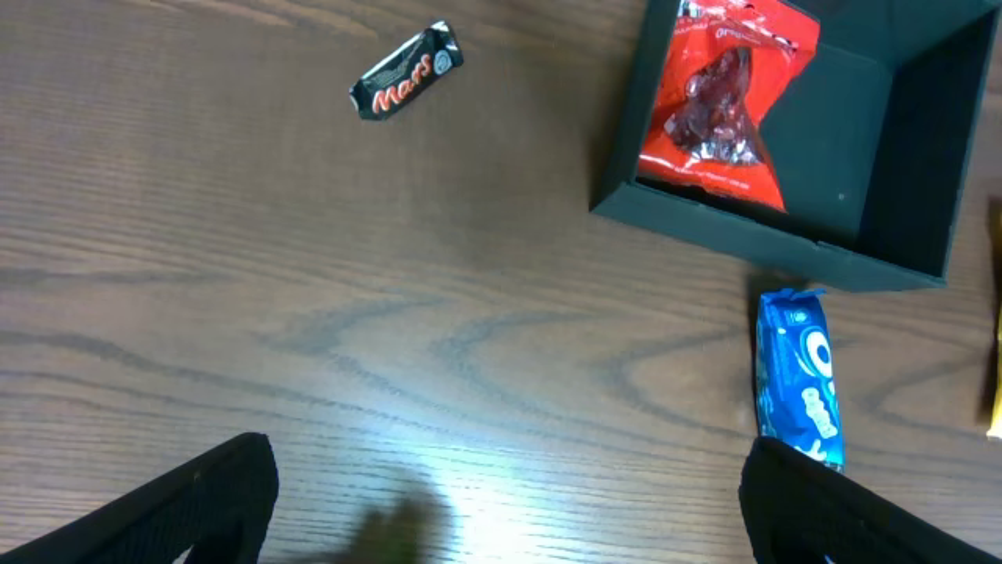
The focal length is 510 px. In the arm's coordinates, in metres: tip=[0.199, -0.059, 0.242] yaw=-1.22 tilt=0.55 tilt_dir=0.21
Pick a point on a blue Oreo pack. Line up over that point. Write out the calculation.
Blue Oreo pack: pixel (794, 376)
Going straight down, the gripper lands at: (470, 365)
Error right in the image ≈ 0.206 m
Error up in the image ≈ -0.003 m
Image right, in the arm's axes = (cos(yaw), sin(yaw)) = (cos(-1.22), sin(-1.22)) = (0.344, -0.939)
Image up, in the arm's axes = (-sin(yaw), cos(yaw)) = (0.939, 0.344)
Move = error right · image right + error up · image up = 0.206 · (0.344, -0.939) + (-0.003) · (0.939, 0.344) = (0.068, -0.194) m
Target = tip + move = (0.199, -0.059) + (0.068, -0.194) = (0.267, -0.253) m
Distance to move = √(0.068² + (-0.194)²) = 0.206 m
Lined up before the move (within 0.02 m)? 0.206 ≥ 0.02, so no
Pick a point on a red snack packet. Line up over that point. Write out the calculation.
Red snack packet: pixel (742, 41)
Going straight down, the gripper lands at: (470, 365)
Error right in the image ≈ 0.172 m
Error up in the image ≈ 0.213 m
Image right, in the arm's axes = (cos(yaw), sin(yaw)) = (cos(-1.22), sin(-1.22)) = (0.344, -0.939)
Image up, in the arm's axes = (-sin(yaw), cos(yaw)) = (0.939, 0.344)
Move = error right · image right + error up · image up = 0.172 · (0.344, -0.939) + 0.213 · (0.939, 0.344) = (0.259, -0.088) m
Target = tip + move = (0.199, -0.059) + (0.259, -0.088) = (0.458, -0.147) m
Distance to move = √(0.259² + (-0.088)²) = 0.274 m
Lined up before the move (within 0.02 m)? 0.274 ≥ 0.02, so no
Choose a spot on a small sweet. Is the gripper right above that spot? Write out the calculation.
Small sweet: pixel (426, 57)
Going straight down, the gripper lands at: (470, 365)
Error right in the image ≈ -0.034 m
Error up in the image ≈ 0.204 m
Image right, in the arm's axes = (cos(yaw), sin(yaw)) = (cos(-1.22), sin(-1.22)) = (0.344, -0.939)
Image up, in the arm's axes = (-sin(yaw), cos(yaw)) = (0.939, 0.344)
Move = error right · image right + error up · image up = -0.034 · (0.344, -0.939) + 0.204 · (0.939, 0.344) = (0.180, 0.102) m
Target = tip + move = (0.199, -0.059) + (0.180, 0.102) = (0.379, 0.043) m
Distance to move = √(0.180² + 0.102²) = 0.207 m
Lined up (within 0.02 m)? 0.207 ≥ 0.02, so no
